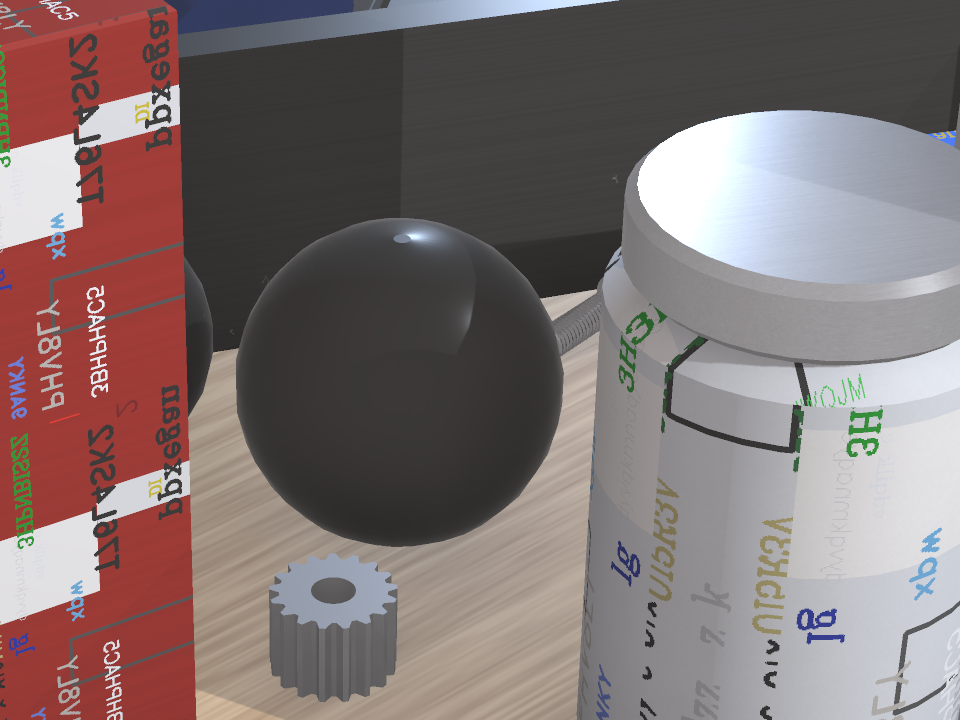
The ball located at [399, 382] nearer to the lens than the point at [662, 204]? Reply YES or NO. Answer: NO
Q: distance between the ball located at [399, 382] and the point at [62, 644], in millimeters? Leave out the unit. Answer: 100
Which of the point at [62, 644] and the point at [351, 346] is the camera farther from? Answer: point at [351, 346]
